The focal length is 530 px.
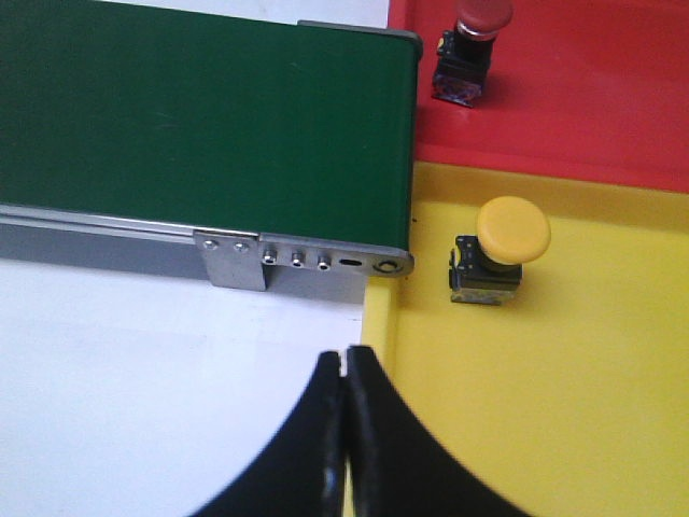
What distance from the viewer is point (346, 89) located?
1.028ft

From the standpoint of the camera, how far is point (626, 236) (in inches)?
14.06

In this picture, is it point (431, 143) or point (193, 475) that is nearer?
point (193, 475)

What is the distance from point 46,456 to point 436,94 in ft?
1.113

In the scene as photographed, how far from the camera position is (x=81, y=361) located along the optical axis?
0.303 meters

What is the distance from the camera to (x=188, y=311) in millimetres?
320

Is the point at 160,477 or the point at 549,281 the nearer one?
the point at 160,477

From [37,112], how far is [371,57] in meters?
0.193

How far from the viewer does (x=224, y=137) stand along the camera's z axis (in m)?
0.293

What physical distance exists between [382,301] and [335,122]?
0.345ft

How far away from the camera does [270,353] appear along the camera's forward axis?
1.021 feet

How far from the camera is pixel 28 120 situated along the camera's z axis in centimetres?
29.0

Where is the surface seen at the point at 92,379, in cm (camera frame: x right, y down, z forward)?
(-13.9, 7.5, 29.9)

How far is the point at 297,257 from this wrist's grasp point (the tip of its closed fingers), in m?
0.160

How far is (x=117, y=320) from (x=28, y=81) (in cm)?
14.5

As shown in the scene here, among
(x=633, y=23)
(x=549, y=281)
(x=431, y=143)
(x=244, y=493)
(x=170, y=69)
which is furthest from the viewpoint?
(x=633, y=23)

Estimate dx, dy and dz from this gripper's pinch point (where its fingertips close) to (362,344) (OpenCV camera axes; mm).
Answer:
(8, 21, 171)

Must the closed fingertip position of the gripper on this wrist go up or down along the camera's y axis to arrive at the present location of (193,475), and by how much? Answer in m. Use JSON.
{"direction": "down", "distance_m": 0.088}

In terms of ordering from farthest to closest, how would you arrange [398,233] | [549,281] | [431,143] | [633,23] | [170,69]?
[633,23], [431,143], [549,281], [170,69], [398,233]

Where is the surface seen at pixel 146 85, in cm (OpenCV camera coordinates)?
(-11.1, -9.2, 30.5)

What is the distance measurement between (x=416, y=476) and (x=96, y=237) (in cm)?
31.9

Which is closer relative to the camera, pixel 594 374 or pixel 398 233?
pixel 398 233

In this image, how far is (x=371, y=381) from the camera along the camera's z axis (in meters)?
0.095

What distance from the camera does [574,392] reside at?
307 mm

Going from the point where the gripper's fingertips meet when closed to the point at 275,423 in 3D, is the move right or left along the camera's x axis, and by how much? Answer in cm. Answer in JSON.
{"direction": "left", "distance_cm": 4.0}

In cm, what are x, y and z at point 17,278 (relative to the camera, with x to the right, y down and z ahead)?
(-19.6, 2.0, 32.3)

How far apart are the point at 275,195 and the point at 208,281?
0.278 ft
